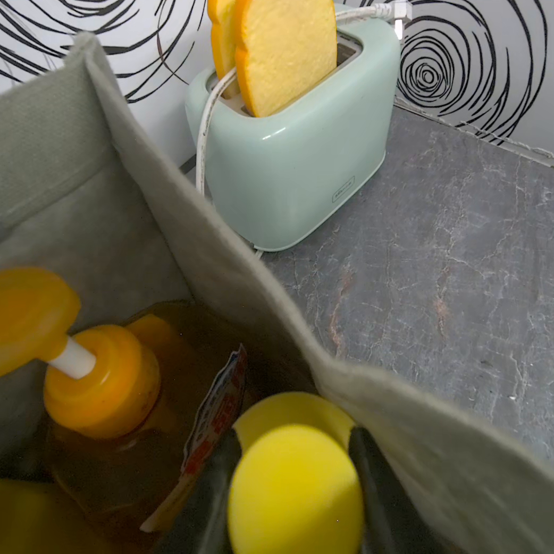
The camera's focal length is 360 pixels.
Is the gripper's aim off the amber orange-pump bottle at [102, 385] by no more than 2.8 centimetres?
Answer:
No
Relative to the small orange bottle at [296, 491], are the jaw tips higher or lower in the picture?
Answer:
The jaw tips are higher in the picture.
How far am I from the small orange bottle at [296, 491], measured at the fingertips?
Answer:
2.5 centimetres, roughly.
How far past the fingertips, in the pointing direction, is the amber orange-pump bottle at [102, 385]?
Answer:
2.5 centimetres.
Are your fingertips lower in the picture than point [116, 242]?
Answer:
Yes.
